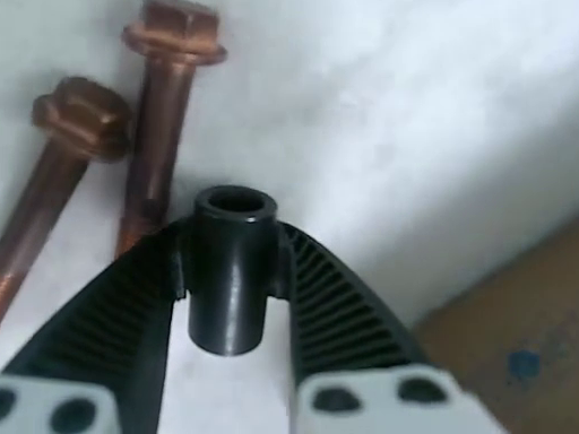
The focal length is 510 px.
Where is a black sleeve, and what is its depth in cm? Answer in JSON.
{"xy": [232, 281], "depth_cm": 11.3}
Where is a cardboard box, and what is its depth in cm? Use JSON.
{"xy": [526, 343], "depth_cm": 11.3}
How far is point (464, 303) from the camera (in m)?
0.132
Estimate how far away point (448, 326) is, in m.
0.130
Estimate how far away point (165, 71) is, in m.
0.103
